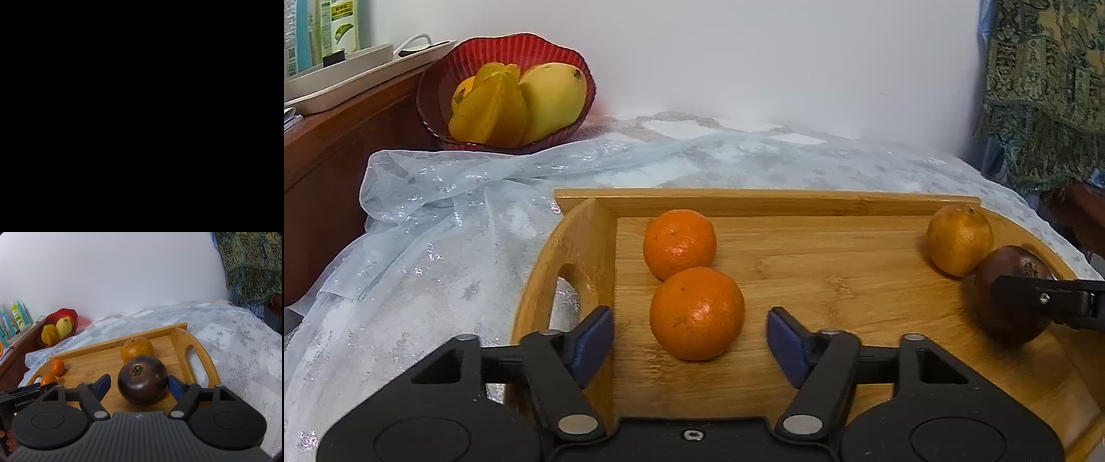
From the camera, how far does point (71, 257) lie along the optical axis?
453 mm

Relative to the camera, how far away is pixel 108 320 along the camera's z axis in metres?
0.548

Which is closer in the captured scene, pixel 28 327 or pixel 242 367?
pixel 242 367

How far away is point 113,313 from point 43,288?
1.466 feet

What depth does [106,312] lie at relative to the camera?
0.612m

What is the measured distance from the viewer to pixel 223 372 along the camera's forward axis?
16.8cm

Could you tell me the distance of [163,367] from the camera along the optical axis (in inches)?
6.14

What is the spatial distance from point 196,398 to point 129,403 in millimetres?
119

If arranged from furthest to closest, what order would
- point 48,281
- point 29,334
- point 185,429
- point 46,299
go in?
point 46,299 > point 48,281 > point 29,334 > point 185,429

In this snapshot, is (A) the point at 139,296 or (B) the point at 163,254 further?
(A) the point at 139,296

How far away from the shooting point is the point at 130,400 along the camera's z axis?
15.0 cm

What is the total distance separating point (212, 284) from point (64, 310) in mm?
714

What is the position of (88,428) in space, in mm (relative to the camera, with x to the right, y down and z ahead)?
(-23, 38, 48)

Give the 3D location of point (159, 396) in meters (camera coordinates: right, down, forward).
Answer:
(0.022, 0.060, 0.146)

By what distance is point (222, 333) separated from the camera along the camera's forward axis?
245 millimetres

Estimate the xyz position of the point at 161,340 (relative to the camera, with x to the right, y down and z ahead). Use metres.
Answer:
(0.044, -0.010, 0.268)

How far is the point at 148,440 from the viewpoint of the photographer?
41 mm

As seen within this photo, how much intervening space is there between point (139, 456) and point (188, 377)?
0.495ft

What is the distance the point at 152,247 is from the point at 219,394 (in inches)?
22.30

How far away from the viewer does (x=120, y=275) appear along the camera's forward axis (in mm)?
511

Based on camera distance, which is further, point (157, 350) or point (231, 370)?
point (157, 350)

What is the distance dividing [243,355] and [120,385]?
0.210 metres

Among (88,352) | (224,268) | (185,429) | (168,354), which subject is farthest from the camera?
(224,268)
